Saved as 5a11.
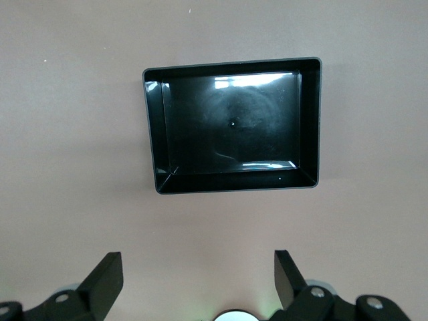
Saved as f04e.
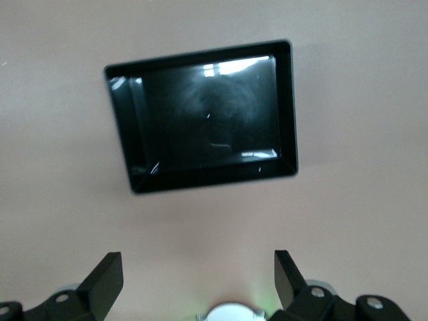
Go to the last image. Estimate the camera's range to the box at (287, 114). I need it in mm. 488mm.
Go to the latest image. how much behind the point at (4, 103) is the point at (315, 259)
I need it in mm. 92mm.
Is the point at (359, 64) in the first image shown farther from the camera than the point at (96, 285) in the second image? Yes.
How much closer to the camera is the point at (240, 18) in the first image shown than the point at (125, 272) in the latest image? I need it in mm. 151mm.
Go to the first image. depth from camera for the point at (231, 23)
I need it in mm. 528mm.
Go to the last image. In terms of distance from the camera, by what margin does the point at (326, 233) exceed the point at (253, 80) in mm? 95mm.
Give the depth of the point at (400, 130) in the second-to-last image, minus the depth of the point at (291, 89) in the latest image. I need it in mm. 115mm.
